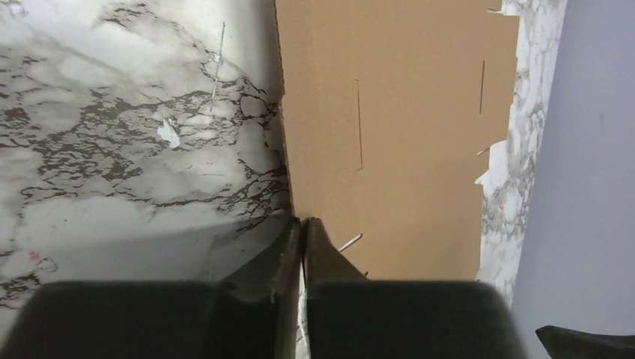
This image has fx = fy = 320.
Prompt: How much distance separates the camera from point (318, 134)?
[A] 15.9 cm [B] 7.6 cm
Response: A

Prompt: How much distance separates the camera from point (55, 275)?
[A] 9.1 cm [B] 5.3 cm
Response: A

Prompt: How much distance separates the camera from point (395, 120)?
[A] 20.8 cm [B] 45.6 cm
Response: A

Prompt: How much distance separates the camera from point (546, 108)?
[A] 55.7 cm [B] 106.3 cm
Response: A

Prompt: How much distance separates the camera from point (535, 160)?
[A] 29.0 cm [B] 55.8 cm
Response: B

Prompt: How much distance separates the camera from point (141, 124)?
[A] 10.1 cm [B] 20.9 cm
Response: A

